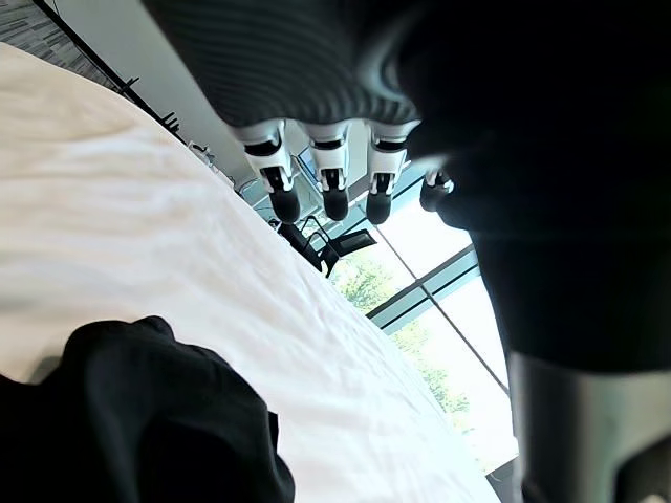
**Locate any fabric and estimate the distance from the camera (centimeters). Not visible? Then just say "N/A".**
column 135, row 420, 9.7 cm

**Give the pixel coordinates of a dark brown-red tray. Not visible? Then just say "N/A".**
N/A

